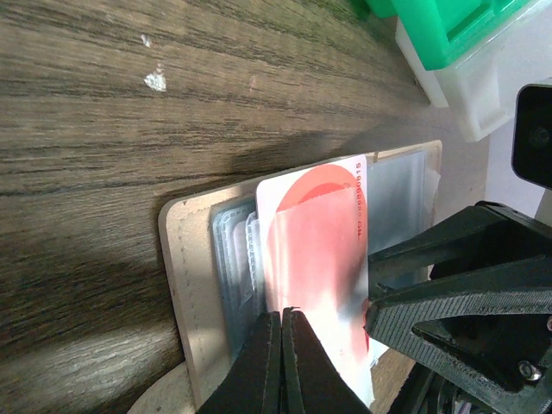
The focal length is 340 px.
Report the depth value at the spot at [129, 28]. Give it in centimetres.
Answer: 6.7
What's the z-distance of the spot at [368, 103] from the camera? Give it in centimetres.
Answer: 16.2
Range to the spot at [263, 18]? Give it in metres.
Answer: 0.098
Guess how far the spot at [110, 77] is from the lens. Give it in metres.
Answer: 0.065
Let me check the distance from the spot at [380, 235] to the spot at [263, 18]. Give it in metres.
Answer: 0.098
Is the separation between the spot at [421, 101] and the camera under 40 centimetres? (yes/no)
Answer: yes
